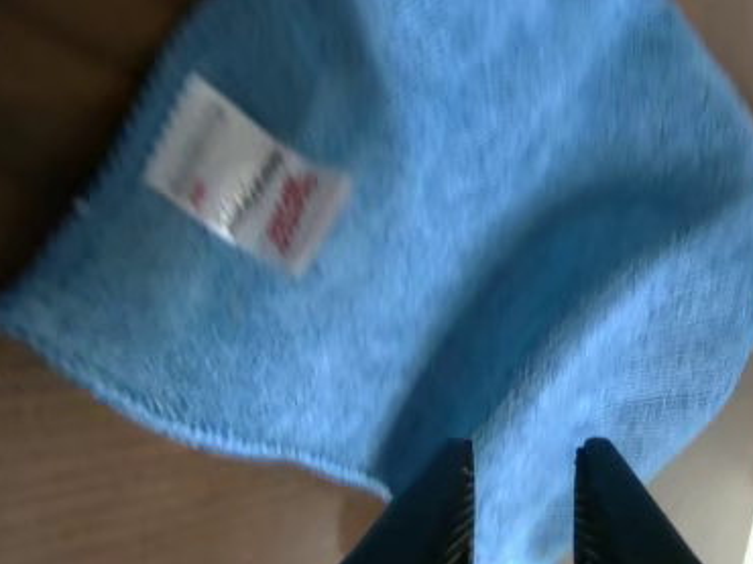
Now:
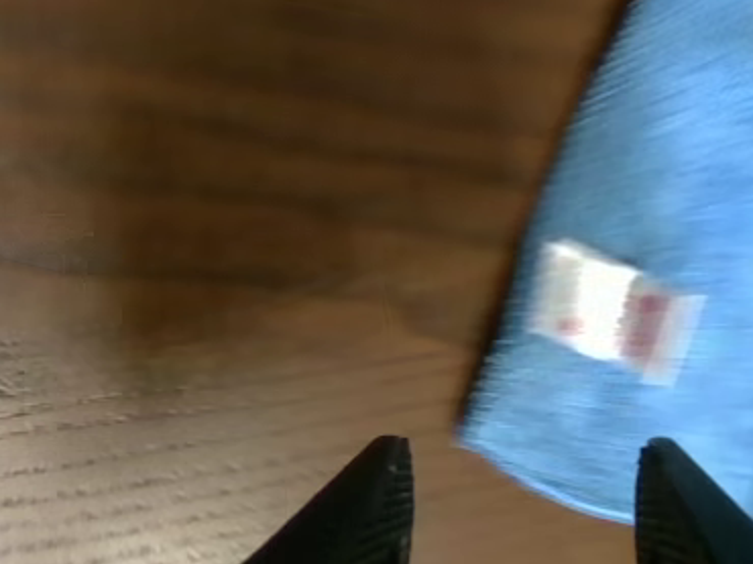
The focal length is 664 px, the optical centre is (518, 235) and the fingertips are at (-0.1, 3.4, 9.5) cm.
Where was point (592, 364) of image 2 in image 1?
[210, 243]
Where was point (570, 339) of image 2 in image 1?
[191, 205]
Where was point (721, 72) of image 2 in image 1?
out of view
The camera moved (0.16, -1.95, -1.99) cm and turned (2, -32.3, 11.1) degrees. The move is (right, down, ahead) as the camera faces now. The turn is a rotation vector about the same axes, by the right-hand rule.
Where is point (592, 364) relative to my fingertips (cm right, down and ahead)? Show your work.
Match in image 1: (210, 243)
Lens distortion: small
Without the rotation = (210, 243) rotated by (-2, 32.3, -11.1) degrees = (611, 284)
Disparity in y = 284 − 364 = -80 px
Pixels from centre = 284 − 235 = 49 px
Depth = (focal length × move down − pixels from centre × move ahead) / disparity = (664 × (-1.95) − 49 × (-1.99)) / (-80) = (-1294.8 − (-97.51)) / (-80) = -1197.29 / (-80) = 15.0 cm
Right of the camera = (x − centre x) × depth / focal length = (592 − 518) × 15.0 / 664 = 1.7 cm
Down from the camera = (y − centre y) × depth / focal length = (364 − 235) × 15.0 / 664 = 2.9 cm
From the fingertips = (right, down, depth) − fingertips = (1.7, 2.9, 15.0) − (-0.1, 3.4, 9.5) = (1.8, -0.5, 5.5) cm
Between the fingers? no
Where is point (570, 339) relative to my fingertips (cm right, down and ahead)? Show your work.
Match in image 1: (191, 205)
Lens distortion: small
Without the rotation = (191, 205) rotated by (-2, 32.3, -11.1) degrees = (589, 253)
Disparity in y = 253 − 339 = -86 px
Pixels from centre = 253 − 235 = 18 px
Depth = (focal length × move down − pixels from centre × move ahead) / disparity = (664 × (-1.95) − 18 × (-1.99)) / (-86) = (-1294.8 − (-35.82)) / (-86) = -1258.98 / (-86) = 14.6 cm
Right of the camera = (x − centre x) × depth / focal length = (570 − 518) × 14.6 / 664 = 1.1 cm
Down from the camera = (y − centre y) × depth / focal length = (339 − 235) × 14.6 / 664 = 2.3 cm
From the fingertips = (right, down, depth) − fingertips = (1.1, 2.3, 14.6) − (-0.1, 3.4, 9.5) = (1.2, -1.1, 5.1) cm
Between the fingers? no
